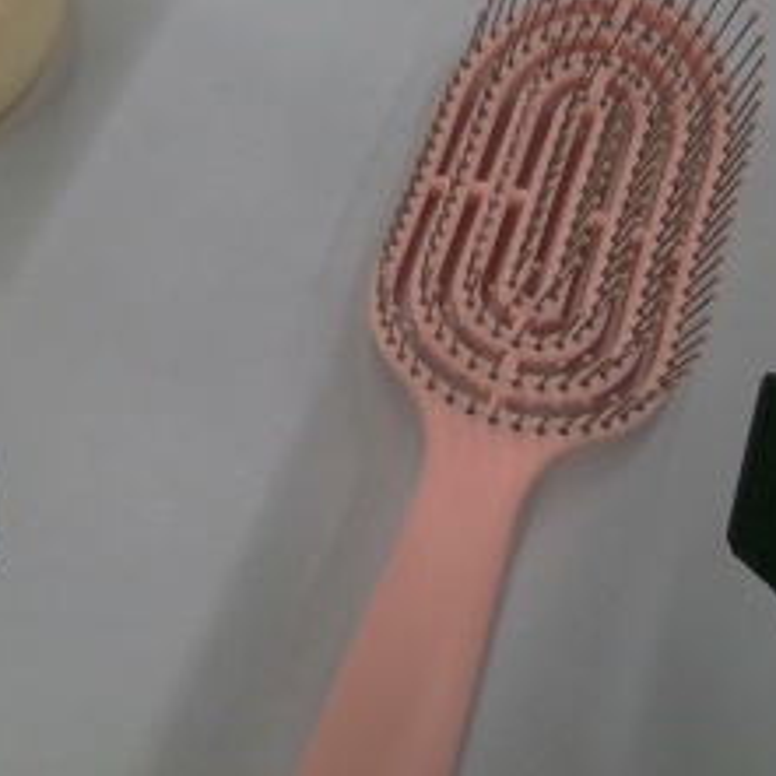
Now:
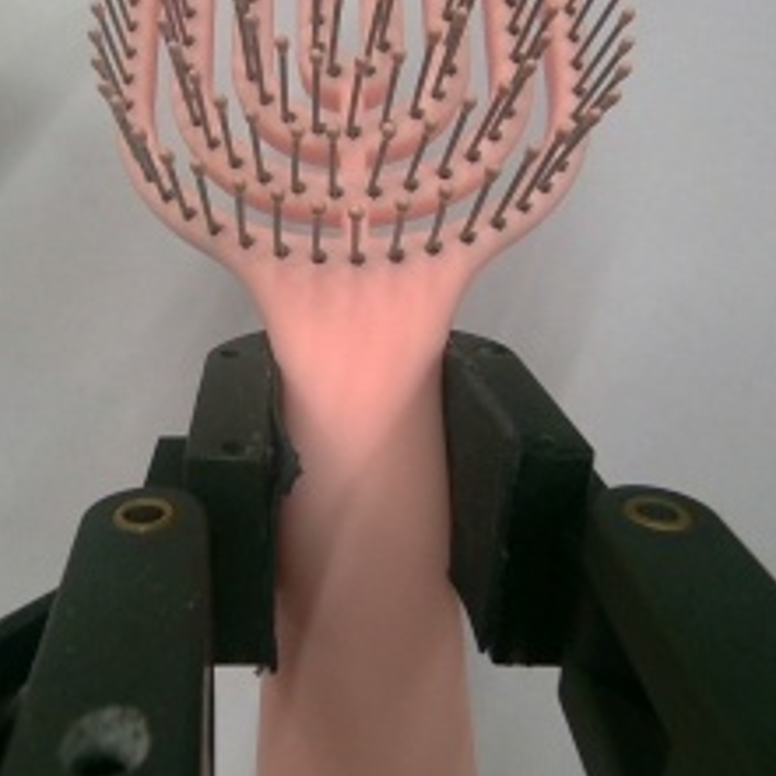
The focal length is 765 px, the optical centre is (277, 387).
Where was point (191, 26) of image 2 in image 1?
moved
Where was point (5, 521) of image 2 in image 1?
[164, 370]
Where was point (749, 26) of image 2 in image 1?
out of view
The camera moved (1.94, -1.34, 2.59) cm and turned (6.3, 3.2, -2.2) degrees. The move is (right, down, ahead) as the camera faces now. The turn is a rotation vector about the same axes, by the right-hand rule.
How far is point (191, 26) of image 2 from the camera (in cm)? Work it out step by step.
Match in image 1: it moved, so can't triangulate
Depth by eye: about 8.2 cm
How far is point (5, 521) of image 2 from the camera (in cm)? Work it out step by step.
Match in image 1: (164, 370)
Lens distortion: small
Corrected for the turn = (164, 370) rotated by (-6.3, -3.2, 2.2) degrees = (119, 449)
Shift in x = 119 - 5 = 114 px
Pixels from centre = 119 - 277 = -158 px
Depth = (focal length * move right - pixels from centre * move ahead) / shift = (765 * 1.94 - (-158) * 2.59) / 114 = (1484.1 - (-409.22)) / 114 = 1893.32 / 114 = 16.6 cm
